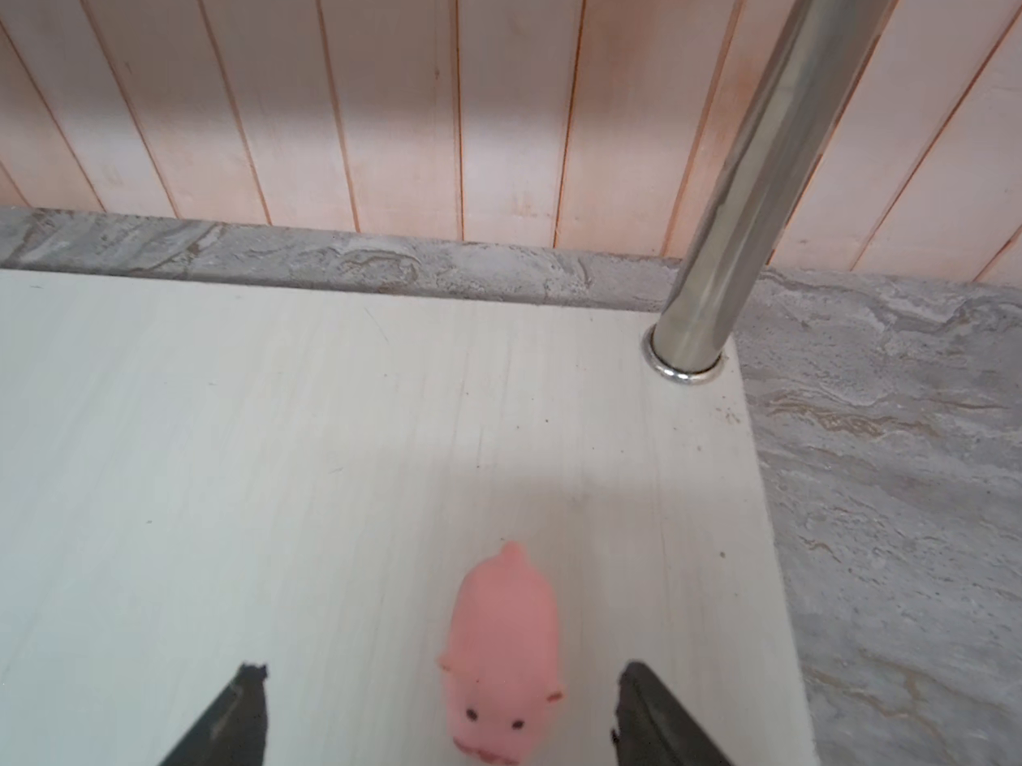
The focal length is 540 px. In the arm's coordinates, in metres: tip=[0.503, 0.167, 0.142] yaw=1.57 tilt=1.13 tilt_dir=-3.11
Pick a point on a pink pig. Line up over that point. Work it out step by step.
Pink pig: at (503, 640)
Spot straight below the gripper: (465, 739)
Offset right in the picture ≈ 0.010 m
Offset up in the picture ≈ 0.019 m
Picture right, in the arm's axes = (cos(yaw), sin(yaw)) = (cos(1.57), sin(1.57)) = (0.001, 1.000)
Picture up, in the arm's axes = (-sin(yaw), cos(yaw)) = (-1.000, 0.001)
Move = offset right · picture right + offset up · picture up = 0.010 · (0.001, 1.000) + 0.019 · (-1.000, 0.001) = (-0.019, 0.010) m
Goal = tip + move = (0.503, 0.167) + (-0.019, 0.010) = (0.484, 0.177) m
Distance to move = √((-0.019)² + 0.010²) = 0.021 m
Lined up before the move (within 0.02 m)? 0.021 ≥ 0.02, so no
